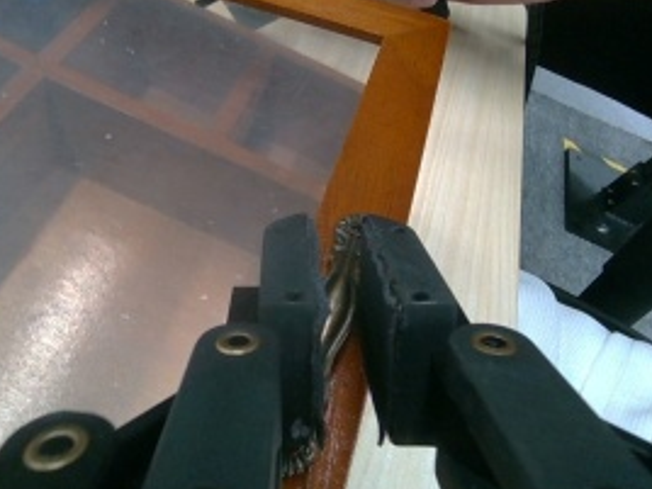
Q: For this image, is the spot at (81, 329) less than 0.07 m away from the camera?
1: Yes 2: No
A: 2
Q: Which has the lower depth value, the spot at (594, 239) or the spot at (37, 288)?
1: the spot at (594, 239) 2: the spot at (37, 288)
A: 2
Q: Please give distance of the spot at (81, 329) from the spot at (86, 234).
1: 0.017 m 2: 0.035 m
A: 2
Q: What's the range from the camera to the spot at (516, 380)?
1: 0.030 m 2: 0.067 m 3: 0.014 m
A: 2
Q: Length of the straight line joining the spot at (516, 380) and the spot at (594, 239)?
1: 1.553 m 2: 0.802 m
A: 1
Q: Could you check which is nearer to the camera, the spot at (451, 210) or the spot at (86, 234)?
1: the spot at (86, 234) 2: the spot at (451, 210)
A: 1
Q: Estimate the real-world distance between the spot at (461, 478) and the spot at (37, 288).
1: 0.121 m 2: 0.058 m 3: 0.013 m 4: 0.028 m
A: 1
